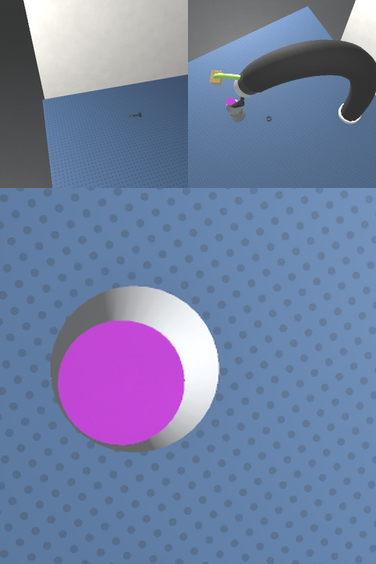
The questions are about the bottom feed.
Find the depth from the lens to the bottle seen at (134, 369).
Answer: approx. 5.9 inches
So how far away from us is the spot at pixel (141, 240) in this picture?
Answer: approx. 12.3 inches
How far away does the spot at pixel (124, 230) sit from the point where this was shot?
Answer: approx. 12.3 inches
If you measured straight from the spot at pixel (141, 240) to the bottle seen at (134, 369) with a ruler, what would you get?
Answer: approx. 7.0 inches
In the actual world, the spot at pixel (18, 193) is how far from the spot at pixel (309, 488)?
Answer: approx. 8.3 inches
